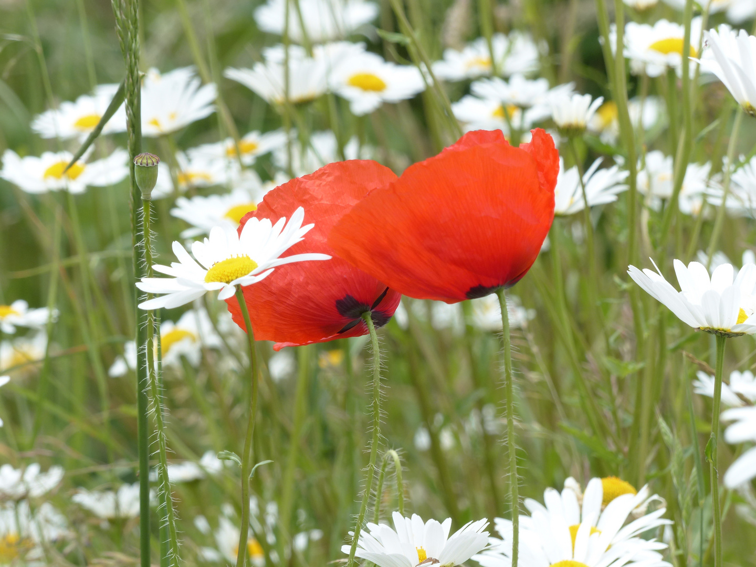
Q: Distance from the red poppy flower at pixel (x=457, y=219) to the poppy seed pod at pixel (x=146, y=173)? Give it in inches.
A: 3.5 in
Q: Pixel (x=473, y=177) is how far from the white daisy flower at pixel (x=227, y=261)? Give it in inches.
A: 3.0 in
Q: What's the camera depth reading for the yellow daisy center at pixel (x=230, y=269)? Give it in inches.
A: 12.9 in
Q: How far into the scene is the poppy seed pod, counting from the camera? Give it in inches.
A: 12.9 in
